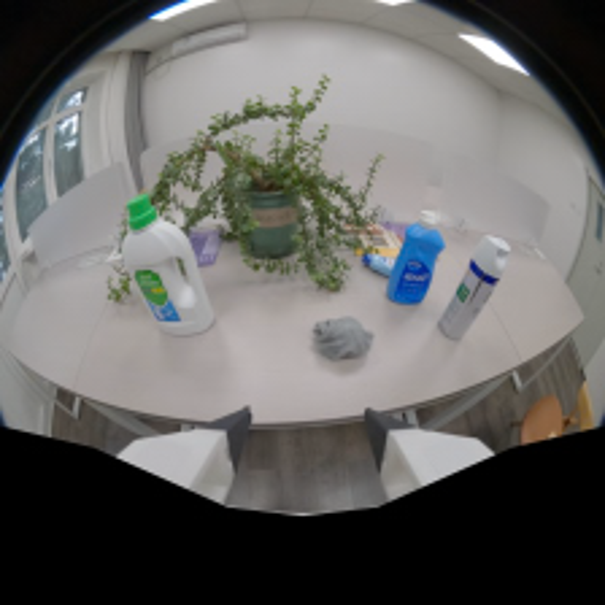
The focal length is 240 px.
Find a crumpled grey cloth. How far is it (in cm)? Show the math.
Pixel: (341, 338)
Edge pixels: (314, 338), (371, 338)
Apparent size = 371 - 314 = 57 px
Physical size ≈ 8.7 cm
Distance from the camera = focal length * physical size / apparent size = 240 * 8.7 / 57 = 36.6 cm
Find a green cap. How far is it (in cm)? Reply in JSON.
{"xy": [141, 212], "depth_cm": 23.6}
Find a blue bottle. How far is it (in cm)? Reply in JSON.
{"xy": [417, 260], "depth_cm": 38.2}
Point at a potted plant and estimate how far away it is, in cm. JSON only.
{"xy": [271, 203], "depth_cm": 44.3}
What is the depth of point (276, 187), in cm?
48.1
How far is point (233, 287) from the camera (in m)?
0.48
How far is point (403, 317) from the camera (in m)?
0.43
